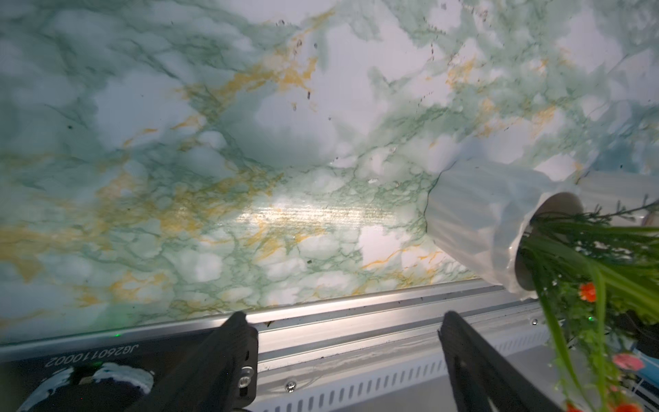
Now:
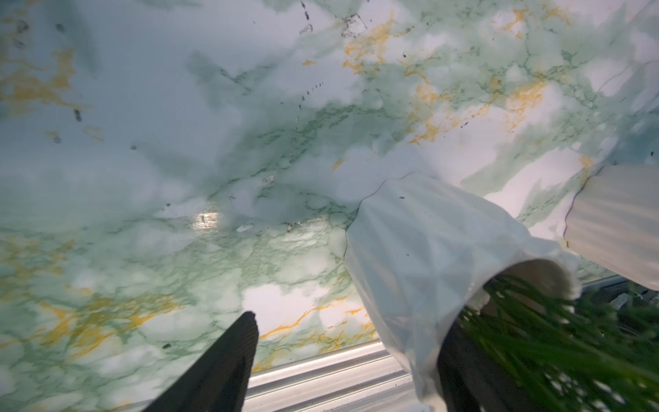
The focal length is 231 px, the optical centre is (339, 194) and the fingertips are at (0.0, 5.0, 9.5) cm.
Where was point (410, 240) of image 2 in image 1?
[492, 186]
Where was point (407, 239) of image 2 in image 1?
[489, 186]
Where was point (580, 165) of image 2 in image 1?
[574, 168]
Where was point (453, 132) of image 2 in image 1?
[499, 133]
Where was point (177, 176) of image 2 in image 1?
[346, 140]
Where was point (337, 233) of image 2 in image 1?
[423, 194]
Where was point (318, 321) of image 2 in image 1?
[399, 261]
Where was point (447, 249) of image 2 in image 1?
[519, 187]
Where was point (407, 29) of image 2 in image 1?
[482, 64]
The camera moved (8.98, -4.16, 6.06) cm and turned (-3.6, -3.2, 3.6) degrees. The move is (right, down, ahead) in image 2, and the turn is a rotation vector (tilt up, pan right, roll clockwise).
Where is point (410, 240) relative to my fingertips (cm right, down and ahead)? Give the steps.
Match in image 1: (492, 186)
Lens distortion: small
Corrected for the turn = (492, 186) rotated by (3.6, 3.2, -3.6) degrees = (511, 160)
Parallax in x = 511 - 410 = 101 px
Pixels from centre = 511 - 339 = 172 px
Depth = (focal length * move right - pixels from centre * move ahead) / parallax = (231 * 8.98 - 172 * 6.06) / 101 = (2074.38 - 1042.32) / 101 = 1032.06 / 101 = 10.2 cm
Right of the camera = (x - centre x) * depth / focal length = (410 - 339) * 10.2 / 231 = 3.1 cm
Down from the camera = (y - centre y) * depth / focal length = (240 - 194) * 10.2 / 231 = 2.0 cm
Offset = (right, down, depth) - fingertips = (3.1, 2.0, 10.2) - (0.0, 5.0, 9.5) = (3.1, -3.0, 0.7) cm
Is that point where the fingertips would close? no
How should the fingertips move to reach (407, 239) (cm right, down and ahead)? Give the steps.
Match in image 1: (489, 186)
Lens distortion: small
Corrected for the turn = (489, 186) rotated by (3.6, 3.2, -3.6) degrees = (508, 161)
Parallax in x = 508 - 407 = 101 px
Pixels from centre = 508 - 339 = 169 px
Depth = (focal length * move right - pixels from centre * move ahead) / parallax = (231 * 8.98 - 169 * 6.06) / 101 = (2074.38 - 1024.14) / 101 = 1050.24 / 101 = 10.4 cm
Right of the camera = (x - centre x) * depth / focal length = (407 - 339) * 10.4 / 231 = 3.1 cm
Down from the camera = (y - centre y) * depth / focal length = (239 - 194) * 10.4 / 231 = 2.0 cm
Offset = (right, down, depth) - fingertips = (3.1, 2.0, 10.4) - (0.0, 5.0, 9.5) = (3.1, -3.0, 0.9) cm
Is that point where the fingertips would close? no
